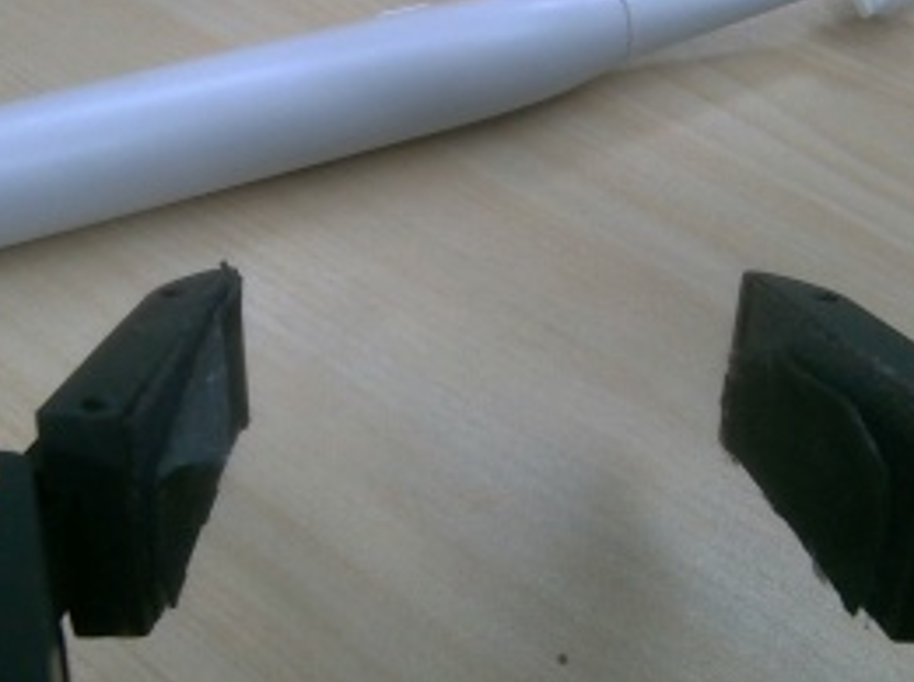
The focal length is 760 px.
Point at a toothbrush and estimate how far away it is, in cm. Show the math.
Pixel: (253, 110)
Opposite edges: (370, 23), (399, 142)
Apparent span = sqrt((399 - 370)^2 + (142 - 23)^2) = 122 px
Actual span ≈ 2.4 cm
Distance from the camera = focal length * actual span / apparent span = 760 * 2.4 / 122 = 15.0 cm
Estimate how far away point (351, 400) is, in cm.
13.7
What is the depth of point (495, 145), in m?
0.166
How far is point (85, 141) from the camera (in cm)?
14.0
